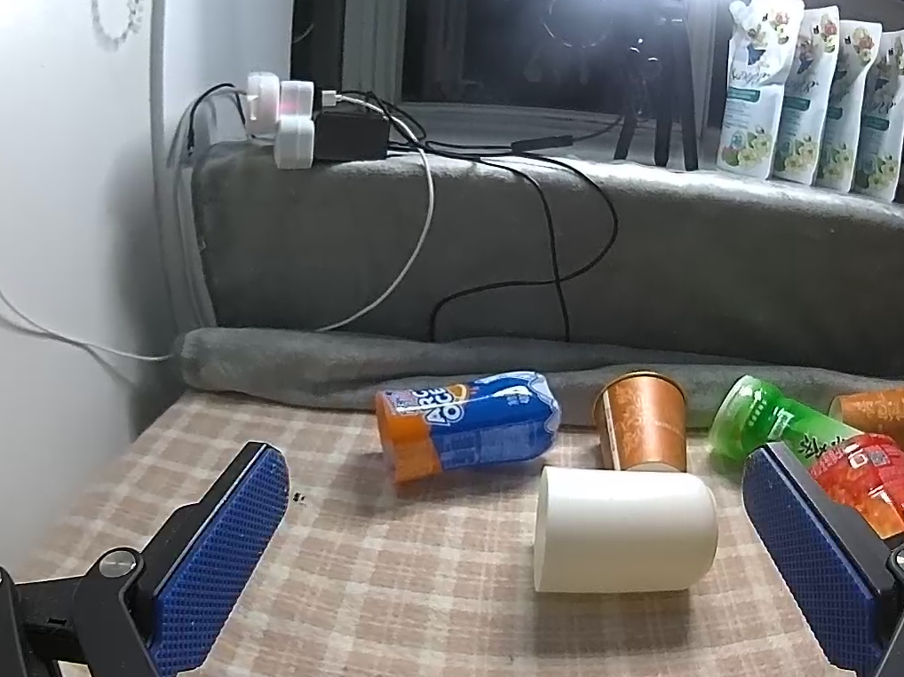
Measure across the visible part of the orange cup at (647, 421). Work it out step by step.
Physical size ≈ 6.5 cm
Opposite edges: (595, 423), (686, 420)
Apparent size = sqrt((686 - 595)^2 + (423 - 420)^2) = 91 px
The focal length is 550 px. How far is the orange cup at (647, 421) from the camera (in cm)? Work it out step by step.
Depth = focal length * physical size / apparent size = 550 * 6.5 / 91 = 39.3 cm
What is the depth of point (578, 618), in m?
0.265
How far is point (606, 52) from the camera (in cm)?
112.8
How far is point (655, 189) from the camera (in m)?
0.430
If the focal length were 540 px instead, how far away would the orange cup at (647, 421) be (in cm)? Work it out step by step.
Depth = focal length * physical size / apparent size = 540 * 6.5 / 91 = 38.6 cm
